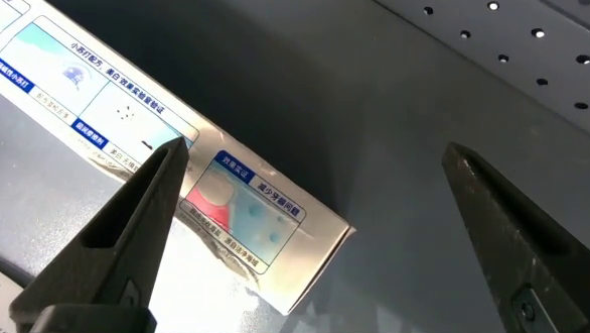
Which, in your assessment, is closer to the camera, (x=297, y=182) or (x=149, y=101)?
(x=149, y=101)

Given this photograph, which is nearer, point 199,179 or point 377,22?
point 199,179

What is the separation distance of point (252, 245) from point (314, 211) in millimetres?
27

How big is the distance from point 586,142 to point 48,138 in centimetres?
30.7

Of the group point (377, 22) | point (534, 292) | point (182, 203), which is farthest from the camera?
point (377, 22)

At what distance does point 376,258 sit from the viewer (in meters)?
0.178

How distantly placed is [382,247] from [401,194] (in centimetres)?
3.1

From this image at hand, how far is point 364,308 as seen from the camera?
17.3 cm

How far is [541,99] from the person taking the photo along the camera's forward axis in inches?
7.51

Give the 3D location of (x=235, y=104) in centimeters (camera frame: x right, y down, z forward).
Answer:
(-3.4, -3.6, 19.3)

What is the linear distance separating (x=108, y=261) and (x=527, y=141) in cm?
21.9

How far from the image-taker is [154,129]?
0.134 meters

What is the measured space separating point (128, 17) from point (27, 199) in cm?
11.8

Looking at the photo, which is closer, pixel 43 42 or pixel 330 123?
pixel 43 42

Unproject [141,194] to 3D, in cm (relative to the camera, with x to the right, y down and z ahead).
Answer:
(-4.5, 0.8, 9.7)

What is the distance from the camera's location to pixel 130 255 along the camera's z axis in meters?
0.081

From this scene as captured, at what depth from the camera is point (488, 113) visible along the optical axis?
197 millimetres

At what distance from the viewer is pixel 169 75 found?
19.5 cm

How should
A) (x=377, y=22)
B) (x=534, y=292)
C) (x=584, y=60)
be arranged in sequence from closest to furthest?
(x=534, y=292) → (x=584, y=60) → (x=377, y=22)

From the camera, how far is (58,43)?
5.52 inches

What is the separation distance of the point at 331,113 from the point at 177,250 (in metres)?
0.112

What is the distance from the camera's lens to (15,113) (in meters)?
0.184

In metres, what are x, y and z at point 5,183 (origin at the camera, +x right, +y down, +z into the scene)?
(-0.154, 0.009, 0.175)
